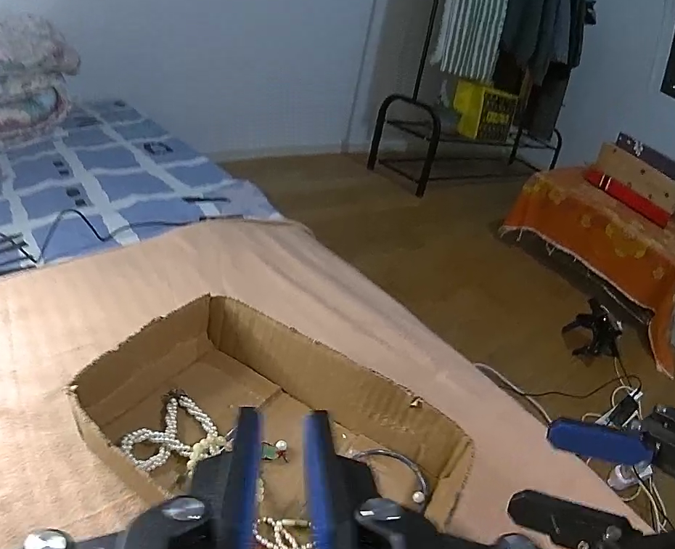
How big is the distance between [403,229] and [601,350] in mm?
787

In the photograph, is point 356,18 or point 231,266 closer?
point 231,266

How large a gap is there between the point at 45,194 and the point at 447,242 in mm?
1276

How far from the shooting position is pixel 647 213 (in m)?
1.514

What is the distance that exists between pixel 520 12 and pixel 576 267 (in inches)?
51.61

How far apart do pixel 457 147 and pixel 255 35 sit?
55.68 inches

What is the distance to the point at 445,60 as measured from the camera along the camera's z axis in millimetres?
1779

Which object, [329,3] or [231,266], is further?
[329,3]

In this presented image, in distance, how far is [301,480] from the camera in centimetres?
31.5

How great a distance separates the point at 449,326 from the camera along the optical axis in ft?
3.741

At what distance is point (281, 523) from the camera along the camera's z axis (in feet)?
0.892

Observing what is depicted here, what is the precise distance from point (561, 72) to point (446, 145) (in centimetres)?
81.8

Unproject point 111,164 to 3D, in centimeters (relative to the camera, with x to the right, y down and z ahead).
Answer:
(-45.5, -23.5, 81.8)

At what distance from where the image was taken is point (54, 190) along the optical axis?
681mm

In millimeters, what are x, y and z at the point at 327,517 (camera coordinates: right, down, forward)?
(-1, 45, 75)

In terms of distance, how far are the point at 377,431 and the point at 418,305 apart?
2.810 ft

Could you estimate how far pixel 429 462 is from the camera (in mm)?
338

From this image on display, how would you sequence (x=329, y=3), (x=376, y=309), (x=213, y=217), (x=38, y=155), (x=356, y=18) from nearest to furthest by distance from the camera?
1. (x=376, y=309)
2. (x=213, y=217)
3. (x=38, y=155)
4. (x=329, y=3)
5. (x=356, y=18)

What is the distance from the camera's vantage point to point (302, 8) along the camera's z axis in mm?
1678

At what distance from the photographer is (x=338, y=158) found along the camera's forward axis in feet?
7.016

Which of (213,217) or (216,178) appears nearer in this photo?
(213,217)

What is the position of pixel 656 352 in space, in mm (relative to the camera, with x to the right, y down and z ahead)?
(1106, 234, 1238)

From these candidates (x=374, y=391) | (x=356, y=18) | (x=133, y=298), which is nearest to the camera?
(x=374, y=391)
